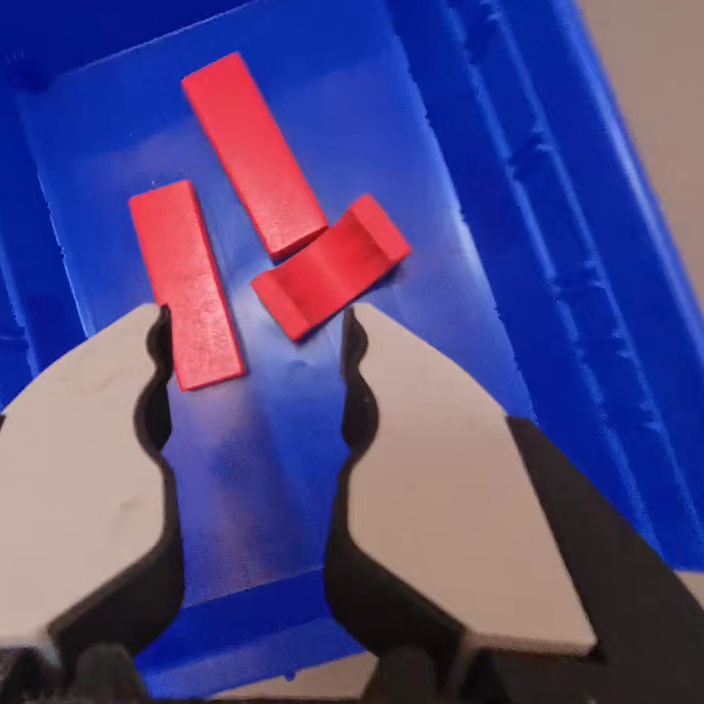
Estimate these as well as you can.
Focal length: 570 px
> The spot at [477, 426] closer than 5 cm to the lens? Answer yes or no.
No
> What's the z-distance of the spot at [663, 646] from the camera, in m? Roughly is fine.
0.07
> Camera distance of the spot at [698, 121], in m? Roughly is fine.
0.28
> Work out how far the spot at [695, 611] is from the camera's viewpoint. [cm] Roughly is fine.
7
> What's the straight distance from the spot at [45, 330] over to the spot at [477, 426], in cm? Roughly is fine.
19
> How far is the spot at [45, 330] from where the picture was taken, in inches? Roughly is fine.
9
